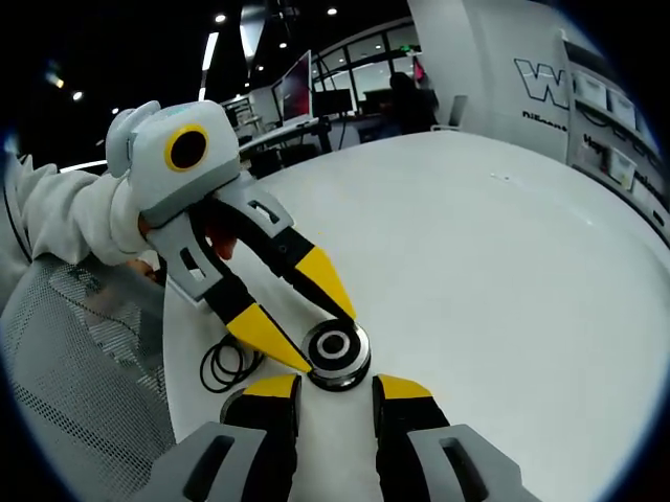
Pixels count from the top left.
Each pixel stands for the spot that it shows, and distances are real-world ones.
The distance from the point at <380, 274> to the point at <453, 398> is 0.119 meters.
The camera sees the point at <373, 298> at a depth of 0.173 meters.
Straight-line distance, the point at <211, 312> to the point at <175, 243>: 0.105 meters.
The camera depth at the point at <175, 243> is 0.109 meters.
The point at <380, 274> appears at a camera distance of 0.190 meters.
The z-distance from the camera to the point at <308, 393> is 0.122 meters.
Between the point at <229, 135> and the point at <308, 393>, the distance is 0.171 meters.
